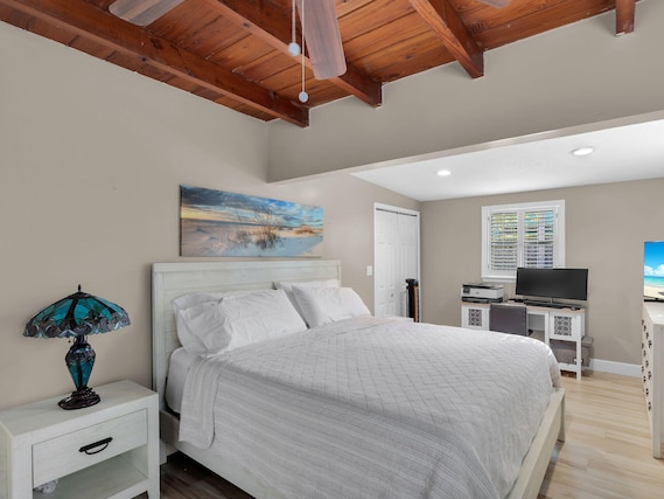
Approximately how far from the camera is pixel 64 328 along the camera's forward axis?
178 cm

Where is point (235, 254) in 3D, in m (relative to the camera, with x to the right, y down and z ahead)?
(-0.77, 0.04, 2.97)

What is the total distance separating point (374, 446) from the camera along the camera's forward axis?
134 cm

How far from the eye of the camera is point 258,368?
6.37 ft

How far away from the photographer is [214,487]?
2.18 meters

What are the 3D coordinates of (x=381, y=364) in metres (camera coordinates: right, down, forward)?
(0.27, 0.62, 2.00)

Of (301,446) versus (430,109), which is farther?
(430,109)

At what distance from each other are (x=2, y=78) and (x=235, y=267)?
168 cm

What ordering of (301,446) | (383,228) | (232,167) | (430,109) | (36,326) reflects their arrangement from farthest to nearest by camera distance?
(383,228), (232,167), (430,109), (36,326), (301,446)

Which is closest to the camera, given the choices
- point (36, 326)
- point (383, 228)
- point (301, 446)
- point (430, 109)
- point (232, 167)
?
point (301, 446)

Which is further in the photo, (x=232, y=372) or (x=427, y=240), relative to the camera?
(x=427, y=240)

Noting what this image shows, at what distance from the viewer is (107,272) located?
90.2 inches

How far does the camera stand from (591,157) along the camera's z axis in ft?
10.9

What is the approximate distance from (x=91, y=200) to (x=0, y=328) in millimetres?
805

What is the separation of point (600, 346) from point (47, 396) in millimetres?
5048

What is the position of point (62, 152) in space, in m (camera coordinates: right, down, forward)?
(-1.53, -0.55, 2.13)

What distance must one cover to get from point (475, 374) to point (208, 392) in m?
1.40

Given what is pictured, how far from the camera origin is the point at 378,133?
2.62 metres

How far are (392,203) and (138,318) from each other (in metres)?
3.36

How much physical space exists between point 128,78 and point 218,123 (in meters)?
0.68

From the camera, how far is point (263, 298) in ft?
9.01

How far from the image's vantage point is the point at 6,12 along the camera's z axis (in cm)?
187

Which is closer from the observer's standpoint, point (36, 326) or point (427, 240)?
point (36, 326)
